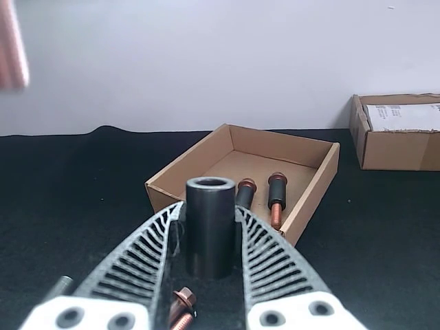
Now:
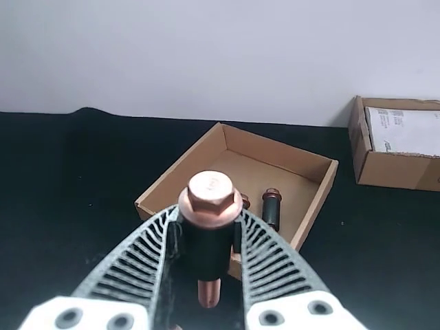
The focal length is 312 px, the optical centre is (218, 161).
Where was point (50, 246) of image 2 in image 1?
[62, 236]
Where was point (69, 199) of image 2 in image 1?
[83, 198]
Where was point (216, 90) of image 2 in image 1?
[222, 99]
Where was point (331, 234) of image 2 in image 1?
[338, 210]
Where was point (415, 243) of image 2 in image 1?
[424, 213]
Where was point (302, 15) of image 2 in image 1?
[295, 22]
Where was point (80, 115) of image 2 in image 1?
[97, 135]
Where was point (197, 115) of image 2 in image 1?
[205, 126]
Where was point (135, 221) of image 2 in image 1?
[145, 211]
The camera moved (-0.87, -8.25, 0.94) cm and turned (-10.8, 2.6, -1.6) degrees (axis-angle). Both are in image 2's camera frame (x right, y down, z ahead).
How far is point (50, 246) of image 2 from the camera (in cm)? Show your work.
Match in image 1: (62, 236)
Lens distortion: small
With the camera's turn undone = (62, 236) rotated by (10.8, -2.6, 1.6) degrees = (47, 172)
Disparity in y = 172 - 246 = -74 px
Pixels from centre = 172 - 161 = 11 px
Depth = (focal length * move down - pixels from centre * move ahead) / disparity = (312 * (-8.25) - 11 * 0.94) / (-74) = (-2574 - 10.34) / (-74) = -2584.34 / (-74) = 34.9 cm
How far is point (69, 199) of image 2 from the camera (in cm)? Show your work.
Match in image 1: (83, 198)
Lens distortion: small
With the camera's turn undone = (83, 198) rotated by (10.8, -2.6, 1.6) degrees = (66, 135)
Disparity in y = 135 - 199 = -64 px
Pixels from centre = 135 - 161 = -26 px
Depth = (focal length * move down - pixels from centre * move ahead) / disparity = (312 * (-8.25) - (-26) * 0.94) / (-64) = (-2574 - (-24.44)) / (-64) = -2549.56 / (-64) = 39.8 cm
